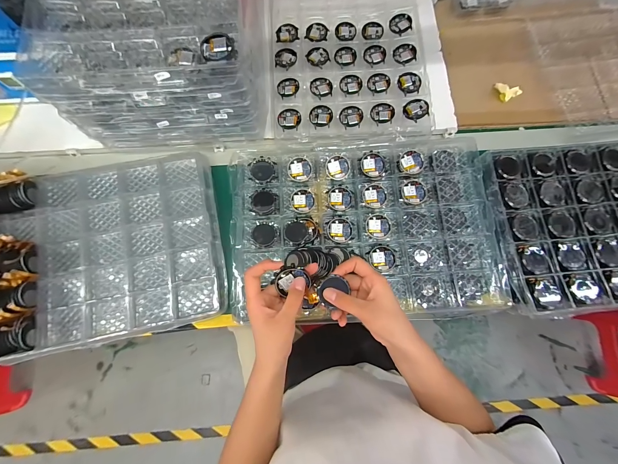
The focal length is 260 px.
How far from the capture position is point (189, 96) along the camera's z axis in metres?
0.388

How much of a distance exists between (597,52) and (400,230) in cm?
63.7

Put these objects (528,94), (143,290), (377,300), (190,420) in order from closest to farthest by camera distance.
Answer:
(377,300) < (143,290) < (528,94) < (190,420)

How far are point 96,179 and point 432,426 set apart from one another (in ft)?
2.146

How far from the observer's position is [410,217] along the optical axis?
1.545 ft

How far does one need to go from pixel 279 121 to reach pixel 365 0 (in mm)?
354

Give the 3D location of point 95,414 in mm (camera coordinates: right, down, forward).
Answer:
(-873, 747, 1089)

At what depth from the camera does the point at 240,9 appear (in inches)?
14.66

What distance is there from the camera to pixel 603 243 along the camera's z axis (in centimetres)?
45.9

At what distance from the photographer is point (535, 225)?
46.8 cm

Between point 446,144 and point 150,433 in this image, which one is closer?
point 446,144

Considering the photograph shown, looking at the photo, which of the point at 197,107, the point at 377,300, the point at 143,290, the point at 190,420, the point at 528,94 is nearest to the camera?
the point at 377,300

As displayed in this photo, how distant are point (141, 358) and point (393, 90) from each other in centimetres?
134.9

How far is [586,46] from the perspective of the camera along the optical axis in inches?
23.15

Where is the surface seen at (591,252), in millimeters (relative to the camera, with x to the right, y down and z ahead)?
(495, 36, 456)

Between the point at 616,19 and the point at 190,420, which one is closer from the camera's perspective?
the point at 616,19

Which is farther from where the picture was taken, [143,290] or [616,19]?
[616,19]

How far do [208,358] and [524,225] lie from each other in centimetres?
118.2

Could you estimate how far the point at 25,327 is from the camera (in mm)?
407

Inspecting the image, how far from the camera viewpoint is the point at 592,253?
1.498 feet

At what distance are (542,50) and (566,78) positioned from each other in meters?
0.084

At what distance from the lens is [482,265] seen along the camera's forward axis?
446 mm

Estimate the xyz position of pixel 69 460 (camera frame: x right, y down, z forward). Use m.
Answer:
(-0.963, 0.918, 1.072)
